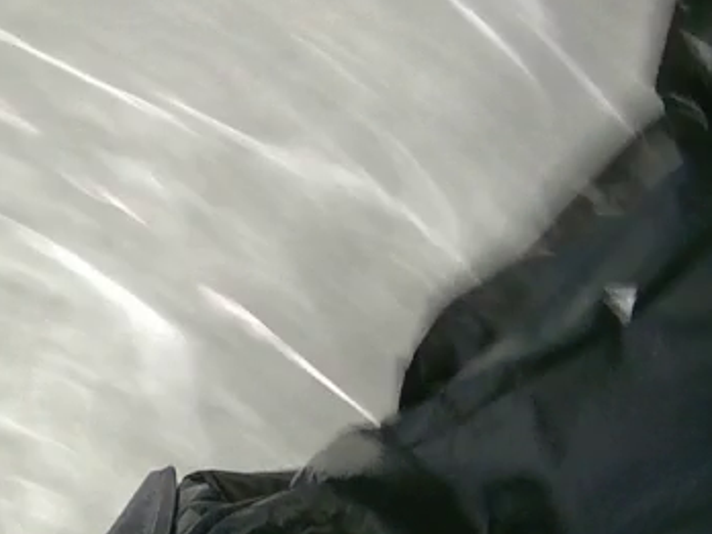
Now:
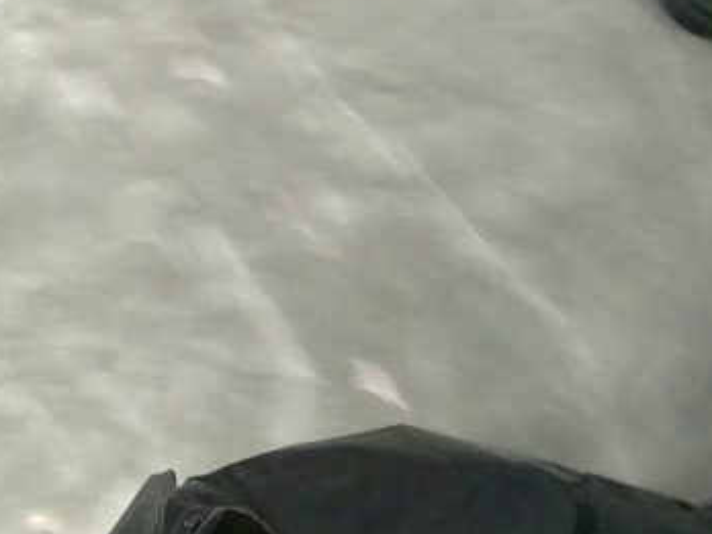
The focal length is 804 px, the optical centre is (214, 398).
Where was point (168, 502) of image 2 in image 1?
on the gripper
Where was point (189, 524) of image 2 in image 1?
on the gripper
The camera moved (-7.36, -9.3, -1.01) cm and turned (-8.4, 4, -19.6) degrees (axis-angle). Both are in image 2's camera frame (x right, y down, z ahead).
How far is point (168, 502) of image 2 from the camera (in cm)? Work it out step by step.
Match in image 1: it moves with the camera, so can't triangulate
Depth: about 12.9 cm
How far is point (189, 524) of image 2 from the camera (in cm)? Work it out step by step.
Match in image 1: it moves with the camera, so can't triangulate
Depth: about 11.5 cm
